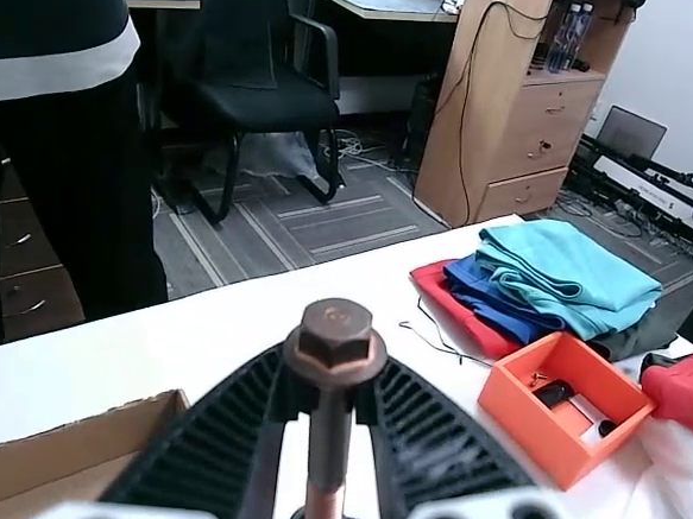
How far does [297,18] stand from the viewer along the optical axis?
226.0 centimetres

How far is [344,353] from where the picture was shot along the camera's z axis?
0.365ft

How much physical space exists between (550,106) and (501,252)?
1841 mm

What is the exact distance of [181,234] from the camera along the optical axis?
6.706ft

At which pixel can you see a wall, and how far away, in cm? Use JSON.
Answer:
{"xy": [60, 454], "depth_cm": 37.9}

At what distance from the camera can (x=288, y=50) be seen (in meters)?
2.400

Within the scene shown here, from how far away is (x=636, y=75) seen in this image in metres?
2.851

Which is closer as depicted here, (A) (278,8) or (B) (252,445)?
(B) (252,445)

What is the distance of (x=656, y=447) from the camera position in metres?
0.451

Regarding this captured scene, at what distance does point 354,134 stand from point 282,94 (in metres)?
1.039

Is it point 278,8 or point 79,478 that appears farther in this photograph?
point 278,8

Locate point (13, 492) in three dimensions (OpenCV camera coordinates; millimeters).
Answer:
(-230, 161, 374)

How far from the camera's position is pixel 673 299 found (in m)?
2.238

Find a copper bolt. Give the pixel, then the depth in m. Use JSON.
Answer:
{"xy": [335, 335], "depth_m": 0.111}

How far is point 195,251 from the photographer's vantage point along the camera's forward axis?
1967mm

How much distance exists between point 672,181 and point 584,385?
8.924 feet

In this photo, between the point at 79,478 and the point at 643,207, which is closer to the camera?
the point at 79,478

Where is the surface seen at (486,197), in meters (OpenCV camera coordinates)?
(0.608, -0.268, 2.314)

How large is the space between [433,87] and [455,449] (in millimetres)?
2926
